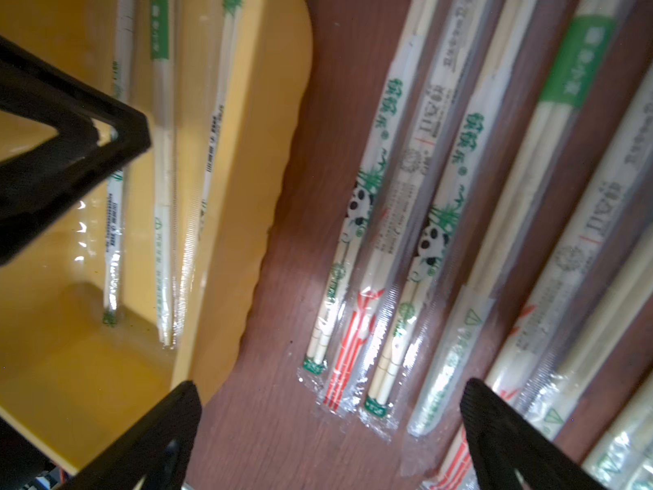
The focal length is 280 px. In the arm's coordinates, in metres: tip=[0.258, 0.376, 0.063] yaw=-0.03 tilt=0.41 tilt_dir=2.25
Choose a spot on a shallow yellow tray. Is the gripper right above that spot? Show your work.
Shallow yellow tray: at (69, 376)
Spot straight below the gripper: (362, 334)
Error right in the image ≈ -0.166 m
Error up in the image ≈ -0.033 m
Image right, in the arm's axes = (cos(yaw), sin(yaw)) = (cos(-0.03), sin(-0.03)) = (1.000, -0.030)
Image up, in the arm's axes = (-sin(yaw), cos(yaw)) = (0.030, 1.000)
Move = error right × image right + error up × image up = -0.166 × (1.000, -0.030) + (-0.033) × (0.030, 1.000) = (-0.167, -0.028) m
New position = tip + move = (0.258, 0.376) + (-0.167, -0.028) = (0.091, 0.348) m
Distance to move = √((-0.167)² + (-0.028)²) = 0.169 m
Lined up (within 0.02 m)? 0.169 ≥ 0.02, so no
